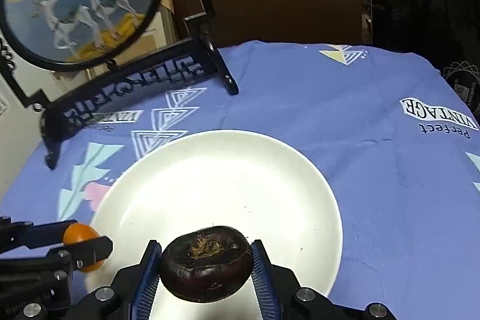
(1) What gripper opening do I need for the dark chestnut-like fruit near 205,265? (in meters)
Solution: 0.041 m
(2) which is deeper the dark carved stand near 192,60 or the white plate
Solution: the dark carved stand
(3) Distance, the white plate near 249,182 to the dark carved stand near 192,60? (in meters)
Solution: 0.280 m
